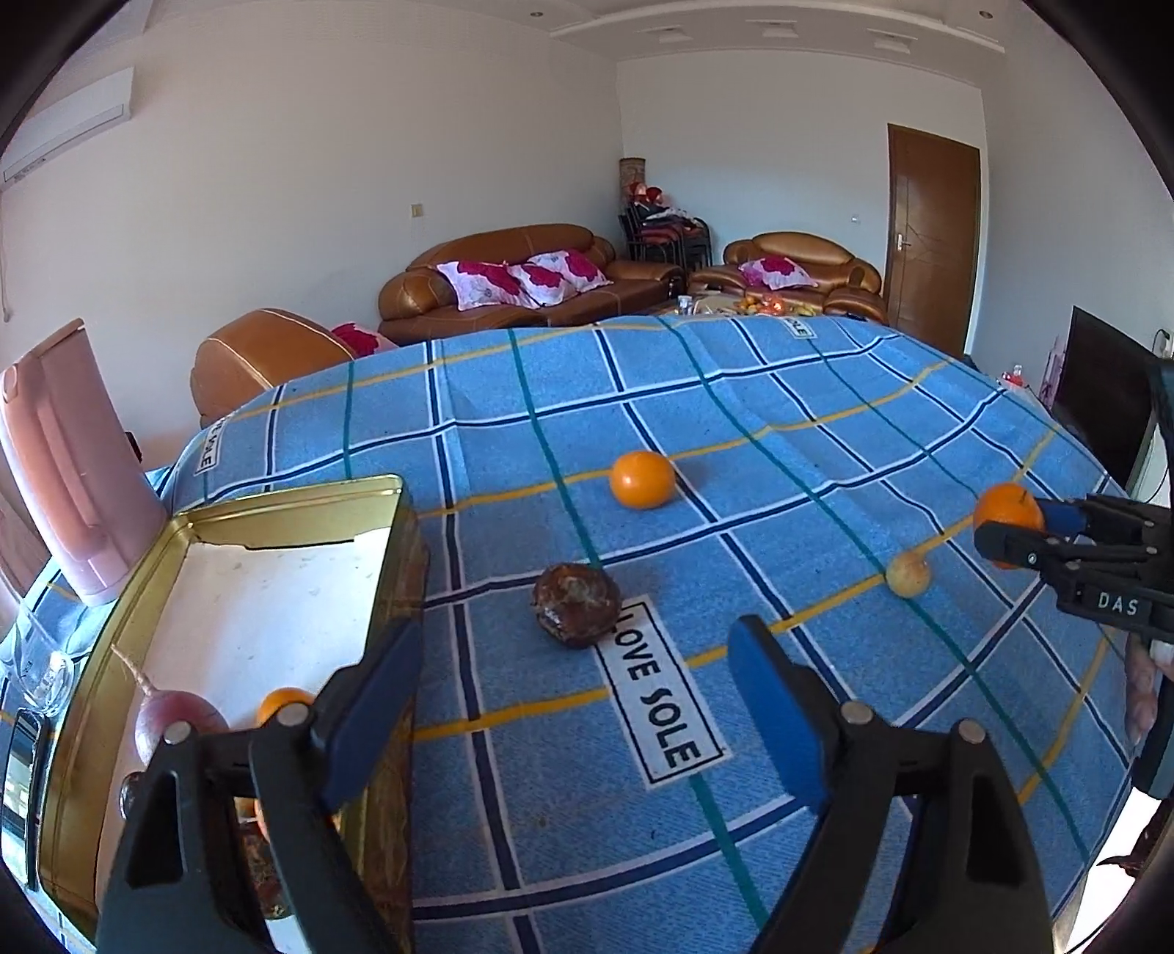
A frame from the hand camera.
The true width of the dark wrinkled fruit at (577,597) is 40 millimeters.
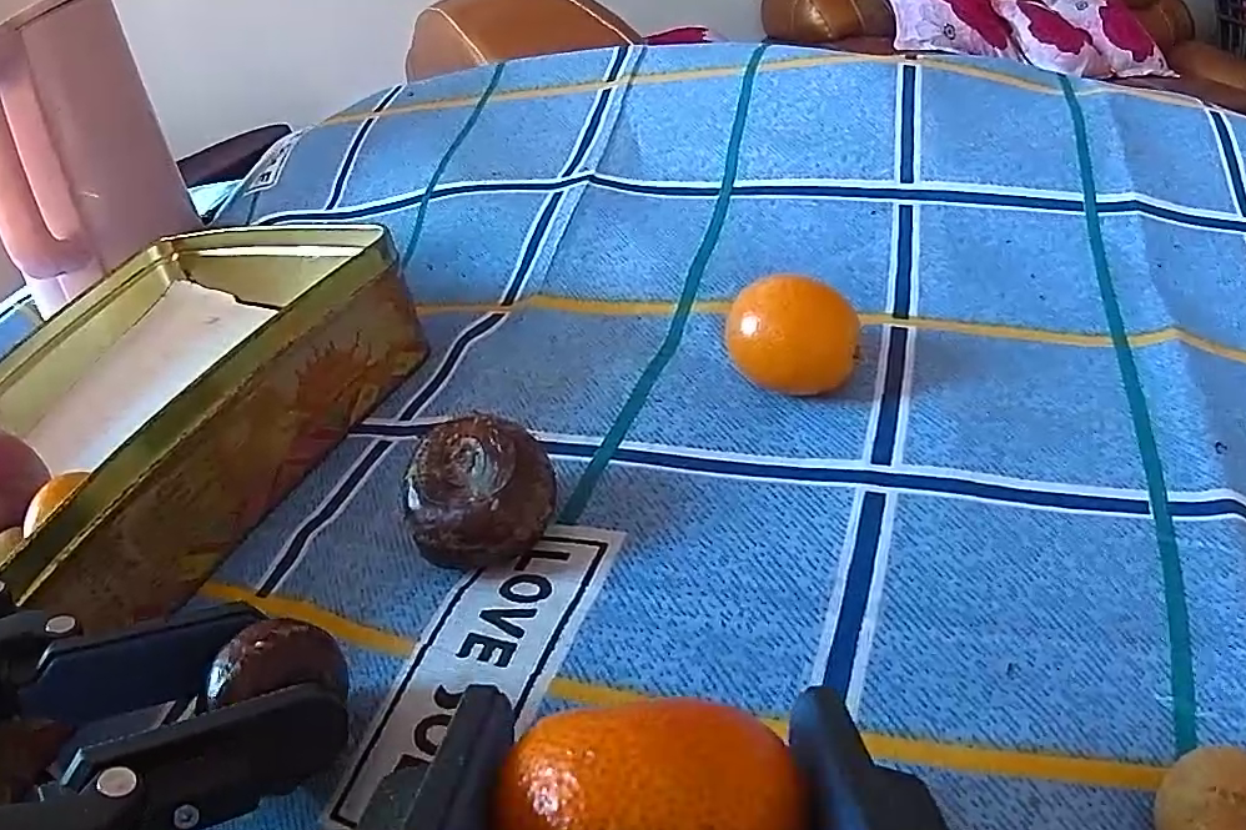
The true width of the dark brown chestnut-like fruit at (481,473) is 38 millimeters.
